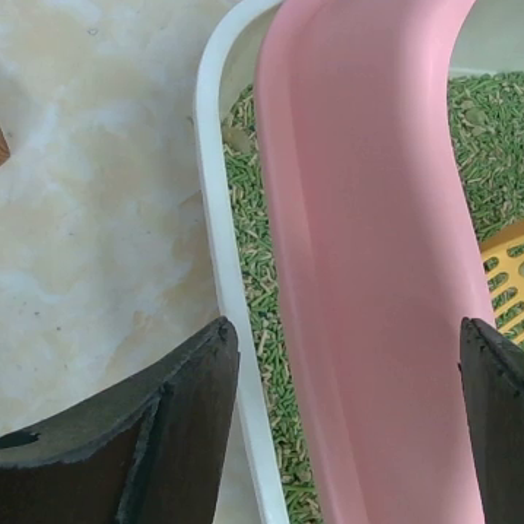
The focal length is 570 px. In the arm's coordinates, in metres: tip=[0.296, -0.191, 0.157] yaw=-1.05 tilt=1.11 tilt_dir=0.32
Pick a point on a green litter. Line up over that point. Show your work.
Green litter: at (518, 132)
Spot straight below the gripper: (300, 343)
Gap right in the picture ≈ 0.160 m
Gap up in the picture ≈ 0.136 m
Picture right, in the arm's axes = (cos(yaw), sin(yaw)) = (cos(-1.05), sin(-1.05)) = (0.498, -0.867)
Picture up, in the arm's axes = (-sin(yaw), cos(yaw)) = (0.867, 0.498)
Move = gap right × picture right + gap up × picture up = 0.160 × (0.498, -0.867) + 0.136 × (0.867, 0.498) = (0.198, -0.071) m
Goal = tip + move = (0.296, -0.191) + (0.198, -0.071) = (0.494, -0.262) m
Length of the move = √(0.198² + (-0.071)²) = 0.210 m
Lined up before moving (within 0.02 m)? 0.210 ≥ 0.02, so no
